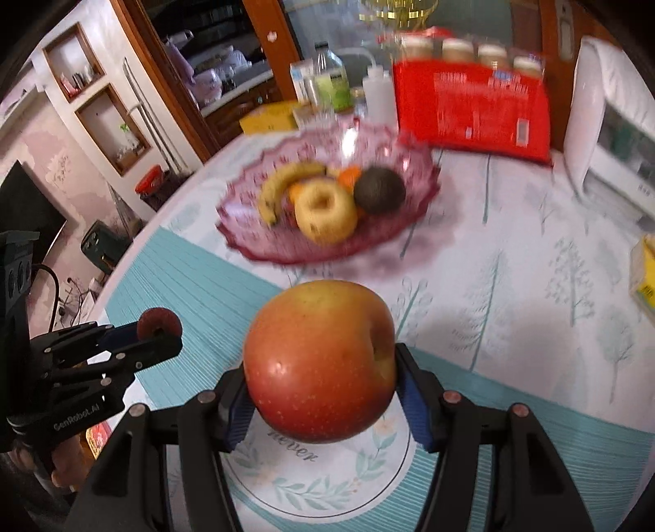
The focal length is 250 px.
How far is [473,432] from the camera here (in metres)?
0.056

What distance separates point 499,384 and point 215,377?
29.6cm

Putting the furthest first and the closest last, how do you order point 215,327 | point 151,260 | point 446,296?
point 151,260 > point 215,327 > point 446,296

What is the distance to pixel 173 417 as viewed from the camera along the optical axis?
6.5 centimetres

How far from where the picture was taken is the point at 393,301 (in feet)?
0.813

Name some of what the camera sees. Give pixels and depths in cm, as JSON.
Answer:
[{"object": "large red apple", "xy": [321, 360], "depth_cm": 8.0}, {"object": "white round mat", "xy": [328, 487], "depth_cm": 16.8}]

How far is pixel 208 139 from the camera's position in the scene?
107.5cm

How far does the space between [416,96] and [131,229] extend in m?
1.729

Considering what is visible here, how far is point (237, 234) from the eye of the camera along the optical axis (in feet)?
0.891

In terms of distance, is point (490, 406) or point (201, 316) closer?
point (490, 406)

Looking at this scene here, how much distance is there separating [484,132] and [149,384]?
0.632 m

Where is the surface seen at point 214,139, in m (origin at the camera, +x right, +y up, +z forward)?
(-0.624, 0.781, 1.107)

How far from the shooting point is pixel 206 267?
34.3 cm

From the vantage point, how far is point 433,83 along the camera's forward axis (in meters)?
0.270

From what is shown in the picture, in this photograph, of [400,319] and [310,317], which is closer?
[310,317]

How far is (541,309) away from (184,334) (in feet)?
1.429

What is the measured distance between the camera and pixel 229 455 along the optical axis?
0.654ft

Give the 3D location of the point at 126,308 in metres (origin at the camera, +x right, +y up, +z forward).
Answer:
(-0.380, -0.051, 0.356)
